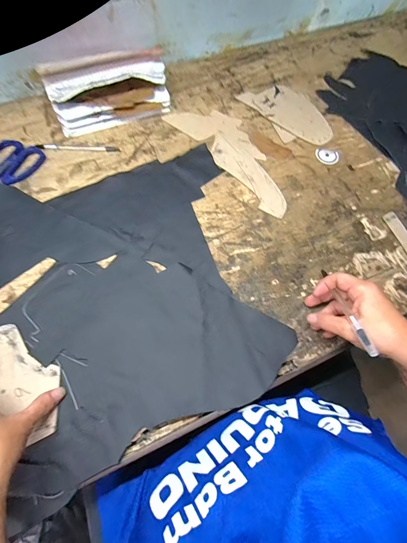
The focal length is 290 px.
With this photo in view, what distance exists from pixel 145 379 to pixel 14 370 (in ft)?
0.493

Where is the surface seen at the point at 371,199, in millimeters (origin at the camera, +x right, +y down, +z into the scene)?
(278, -119, 476)

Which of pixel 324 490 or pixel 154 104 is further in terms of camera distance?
pixel 154 104

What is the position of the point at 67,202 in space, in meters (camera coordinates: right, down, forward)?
(-0.209, -0.106, 0.442)

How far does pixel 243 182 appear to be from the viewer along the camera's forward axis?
0.472 metres

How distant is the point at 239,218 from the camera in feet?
1.461

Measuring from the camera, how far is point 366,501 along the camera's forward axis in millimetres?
185

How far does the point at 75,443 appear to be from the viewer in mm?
306

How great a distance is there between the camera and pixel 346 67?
608mm

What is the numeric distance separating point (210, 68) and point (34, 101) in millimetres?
344

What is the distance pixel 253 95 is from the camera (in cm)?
55.9

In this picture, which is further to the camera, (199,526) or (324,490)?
(199,526)

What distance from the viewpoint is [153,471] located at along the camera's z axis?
1.176ft

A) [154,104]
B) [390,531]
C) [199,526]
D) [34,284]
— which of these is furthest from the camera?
[154,104]

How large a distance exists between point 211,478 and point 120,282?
0.807ft

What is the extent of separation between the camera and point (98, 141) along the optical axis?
494mm

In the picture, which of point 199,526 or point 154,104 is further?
point 154,104

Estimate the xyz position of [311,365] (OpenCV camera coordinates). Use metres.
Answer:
(0.136, 0.118, 0.363)

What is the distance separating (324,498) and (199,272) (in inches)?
10.63

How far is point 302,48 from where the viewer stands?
24.72 inches

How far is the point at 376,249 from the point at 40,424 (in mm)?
494

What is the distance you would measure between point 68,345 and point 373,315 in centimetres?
34.8

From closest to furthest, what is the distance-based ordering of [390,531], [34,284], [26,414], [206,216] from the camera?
[390,531] → [26,414] → [34,284] → [206,216]
